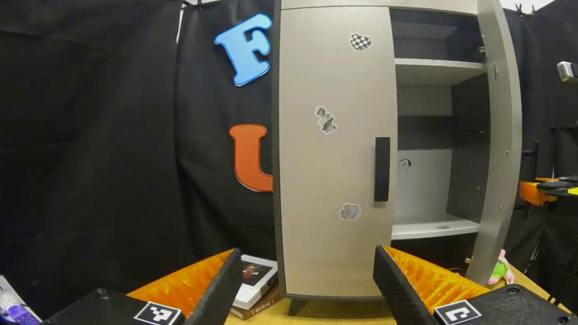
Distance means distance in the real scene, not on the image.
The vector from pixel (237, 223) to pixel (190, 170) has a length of 333 millimetres.
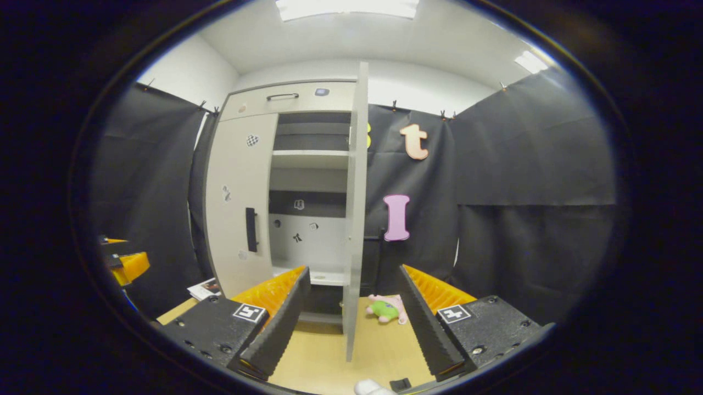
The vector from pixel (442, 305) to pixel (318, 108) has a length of 600 millimetres.
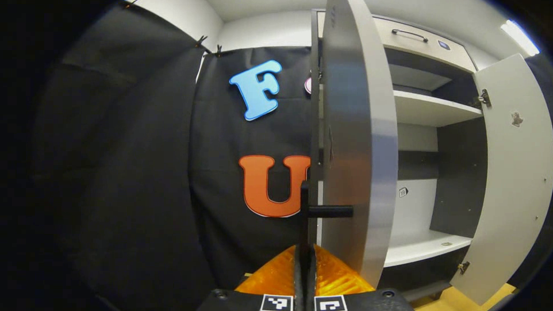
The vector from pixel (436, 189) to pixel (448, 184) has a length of 66 millimetres.
